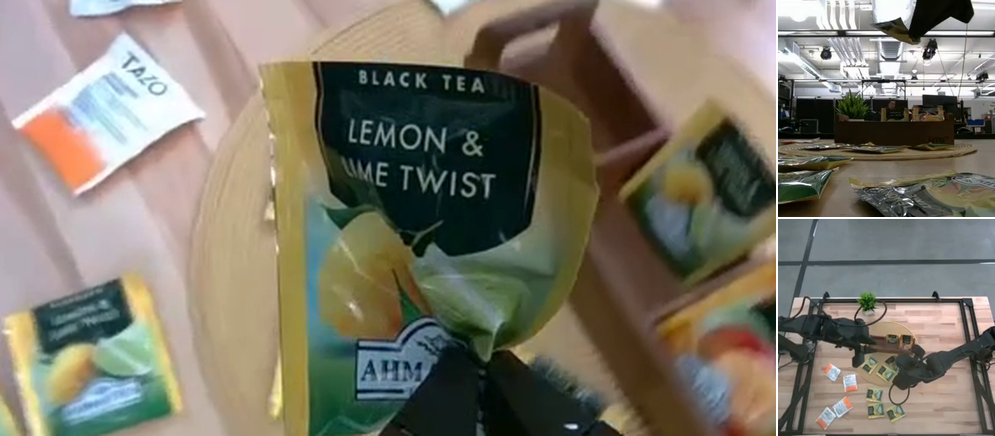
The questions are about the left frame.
Looking at the picture, what's the actual width of the white-and-orange sachet located at (x=106, y=111)? [centimeters]
Answer:
For the white-and-orange sachet located at (x=106, y=111), the width is 8.2 cm.
Which sits closer to the camera, the tray located at (x=635, y=336) or the white-and-orange sachet located at (x=106, y=111), in this frame?
Answer:
Of the tray located at (x=635, y=336) and the white-and-orange sachet located at (x=106, y=111), the camera is closer to the tray.
Give an estimate of the distance between the green-and-yellow sachet located at (x=420, y=234) and the white-and-orange sachet located at (x=106, y=111). [centimeters]
Answer:
Measured point to point, the green-and-yellow sachet located at (x=420, y=234) and the white-and-orange sachet located at (x=106, y=111) are 29.3 cm apart.
